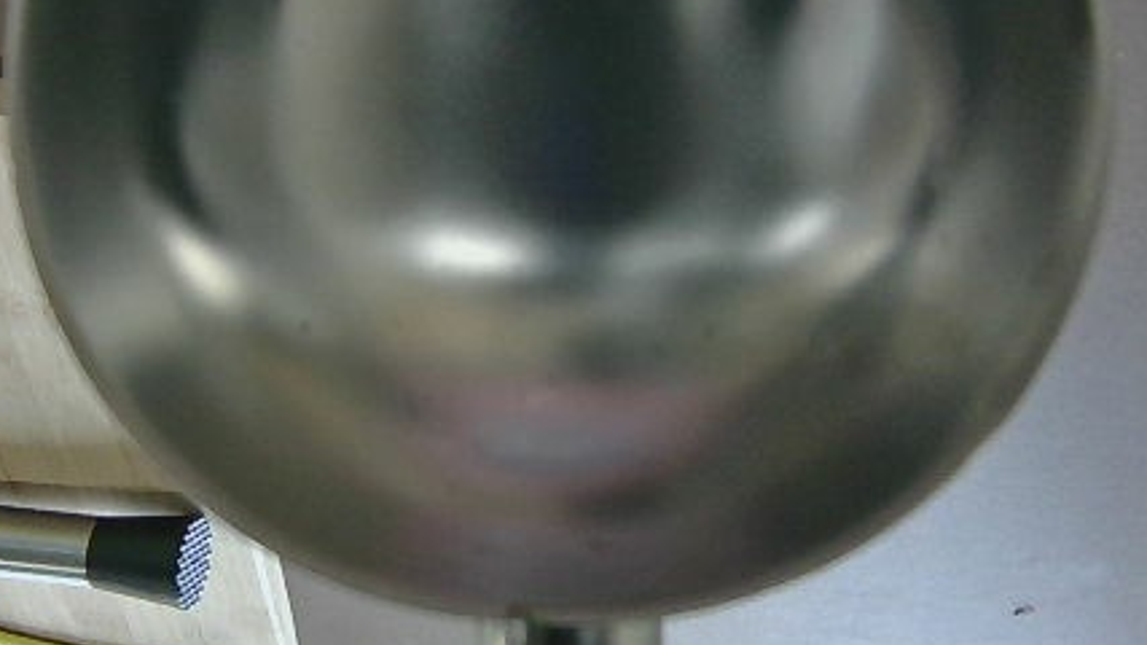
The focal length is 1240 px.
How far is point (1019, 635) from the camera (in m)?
0.448
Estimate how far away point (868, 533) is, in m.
0.111
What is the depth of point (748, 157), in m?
0.092
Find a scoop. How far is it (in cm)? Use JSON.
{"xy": [560, 106], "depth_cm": 9.1}
